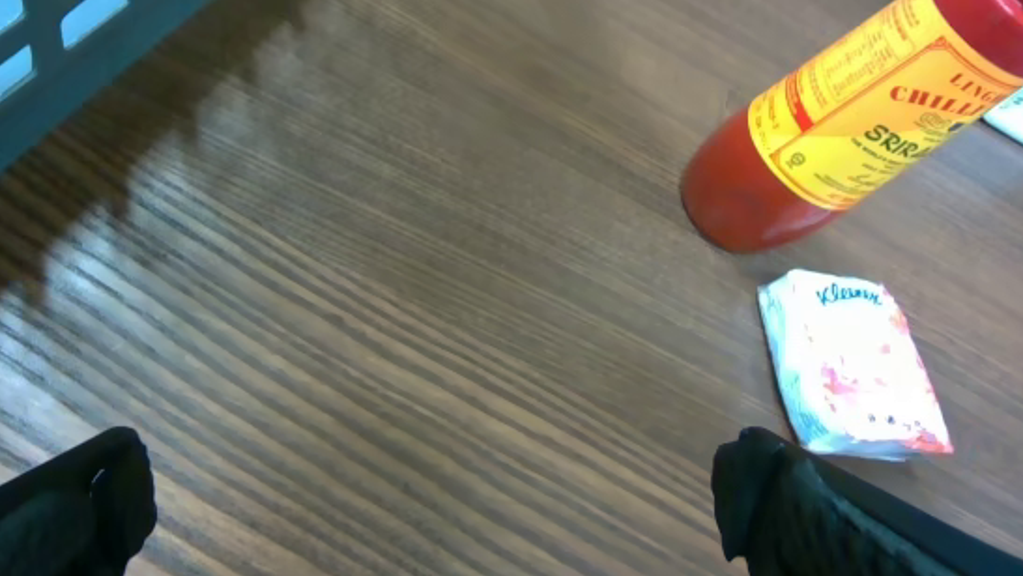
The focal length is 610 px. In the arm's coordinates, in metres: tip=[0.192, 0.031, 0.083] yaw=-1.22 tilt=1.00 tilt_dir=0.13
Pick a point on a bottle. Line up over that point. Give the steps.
Bottle: pixel (913, 75)
Spot straight below the gripper: (331, 513)
Error right in the picture ≈ 0.162 m
Error up in the picture ≈ 0.128 m
Picture right, in the arm's axes = (cos(yaw), sin(yaw)) = (cos(-1.22), sin(-1.22)) = (0.344, -0.939)
Picture up, in the arm's axes = (-sin(yaw), cos(yaw)) = (0.939, 0.344)
Move = error right · picture right + error up · picture up = 0.162 · (0.344, -0.939) + 0.128 · (0.939, 0.344) = (0.176, -0.108) m
Goal = tip + move = (0.192, 0.031) + (0.176, -0.108) = (0.368, -0.077) m
Distance to move = √(0.176² + (-0.108)²) = 0.206 m
Already lined up (within 0.02 m)? 0.206 ≥ 0.02, so no
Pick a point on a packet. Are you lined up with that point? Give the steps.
Packet: pixel (855, 386)
Spot straight below the gripper: (331, 513)
Error right in the picture ≈ 0.197 m
Error up in the picture ≈ 0.049 m
Picture right, in the arm's axes = (cos(yaw), sin(yaw)) = (cos(-1.22), sin(-1.22)) = (0.344, -0.939)
Picture up, in the arm's axes = (-sin(yaw), cos(yaw)) = (0.939, 0.344)
Move = error right · picture right + error up · picture up = 0.197 · (0.344, -0.939) + 0.049 · (0.939, 0.344) = (0.114, -0.168) m
Goal = tip + move = (0.192, 0.031) + (0.114, -0.168) = (0.306, -0.137) m
Distance to move = √(0.114² + (-0.168)²) = 0.203 m
Lined up (within 0.02 m)? 0.203 ≥ 0.02, so no
